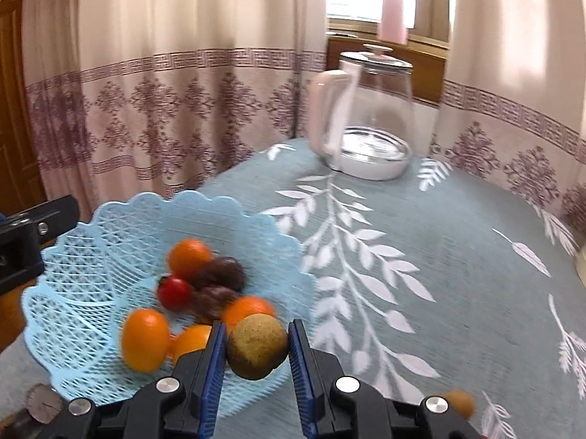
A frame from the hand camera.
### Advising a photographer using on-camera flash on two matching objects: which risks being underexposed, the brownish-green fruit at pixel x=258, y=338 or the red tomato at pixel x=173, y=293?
the red tomato

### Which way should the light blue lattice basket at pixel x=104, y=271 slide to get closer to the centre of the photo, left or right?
right

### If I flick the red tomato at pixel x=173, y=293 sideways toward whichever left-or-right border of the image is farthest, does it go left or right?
right

